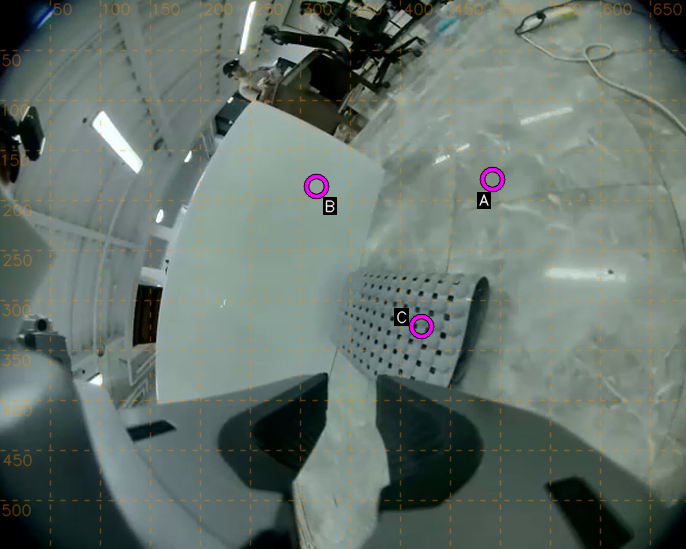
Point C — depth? roughly 27 cm
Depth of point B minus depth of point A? roughly 29 cm
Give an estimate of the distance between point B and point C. roughly 53 cm
